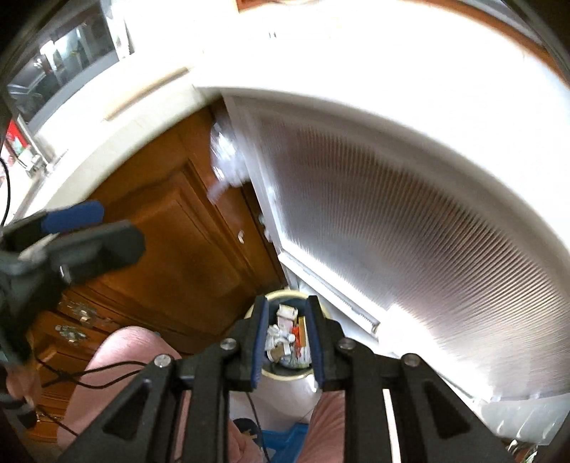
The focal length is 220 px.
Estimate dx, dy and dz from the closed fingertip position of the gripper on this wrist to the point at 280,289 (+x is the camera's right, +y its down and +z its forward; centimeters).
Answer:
(-2.2, 12.3, 62.6)

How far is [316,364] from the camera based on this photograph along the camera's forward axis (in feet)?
0.25

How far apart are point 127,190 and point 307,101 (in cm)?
22.8

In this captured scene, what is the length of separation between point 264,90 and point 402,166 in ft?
0.33

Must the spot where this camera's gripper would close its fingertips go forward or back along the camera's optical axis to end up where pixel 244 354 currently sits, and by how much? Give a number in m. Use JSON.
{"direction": "back", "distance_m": 0.056}

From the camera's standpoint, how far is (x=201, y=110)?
0.22 m

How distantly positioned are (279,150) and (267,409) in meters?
0.77

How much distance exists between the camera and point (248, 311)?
2.184 ft

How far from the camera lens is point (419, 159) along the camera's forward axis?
9.5 cm

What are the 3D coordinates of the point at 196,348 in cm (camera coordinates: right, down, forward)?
(-26.2, 30.6, 54.9)

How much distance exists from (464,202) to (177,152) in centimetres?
29.2

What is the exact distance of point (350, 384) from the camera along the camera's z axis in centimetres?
5.9

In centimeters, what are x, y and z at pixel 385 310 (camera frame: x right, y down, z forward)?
(15.4, 10.2, 30.2)

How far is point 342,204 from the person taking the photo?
0.21 m

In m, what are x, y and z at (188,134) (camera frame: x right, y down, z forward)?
(-0.121, -0.136, 0.226)

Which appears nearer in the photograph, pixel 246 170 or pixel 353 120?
pixel 353 120

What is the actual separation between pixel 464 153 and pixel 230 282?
504 millimetres

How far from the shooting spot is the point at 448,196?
0.10m

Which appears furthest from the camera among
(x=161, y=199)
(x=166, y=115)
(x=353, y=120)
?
(x=161, y=199)

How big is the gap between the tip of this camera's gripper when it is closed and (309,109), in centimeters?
13.3

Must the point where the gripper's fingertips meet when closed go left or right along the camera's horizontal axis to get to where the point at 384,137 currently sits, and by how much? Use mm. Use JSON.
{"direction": "right", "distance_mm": 53}

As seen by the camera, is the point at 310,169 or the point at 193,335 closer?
the point at 310,169

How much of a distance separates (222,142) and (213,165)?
34 millimetres

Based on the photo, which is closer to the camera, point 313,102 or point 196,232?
point 313,102

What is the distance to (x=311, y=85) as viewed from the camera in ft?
0.31

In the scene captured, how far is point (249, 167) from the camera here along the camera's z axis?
0.874 feet

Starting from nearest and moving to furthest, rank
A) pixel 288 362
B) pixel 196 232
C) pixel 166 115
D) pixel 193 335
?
pixel 166 115
pixel 196 232
pixel 193 335
pixel 288 362
